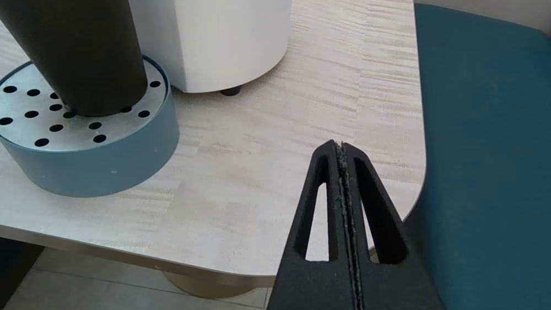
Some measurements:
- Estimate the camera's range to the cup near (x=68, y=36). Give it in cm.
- Roughly 21.0cm
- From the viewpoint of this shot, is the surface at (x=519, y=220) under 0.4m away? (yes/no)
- No
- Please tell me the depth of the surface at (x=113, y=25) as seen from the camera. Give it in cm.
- Roughly 22.3cm
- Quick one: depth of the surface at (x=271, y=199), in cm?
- Roughly 26.9cm
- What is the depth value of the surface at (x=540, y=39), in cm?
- Roughly 100.7cm
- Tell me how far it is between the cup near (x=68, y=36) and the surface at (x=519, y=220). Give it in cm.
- Roughly 70.0cm
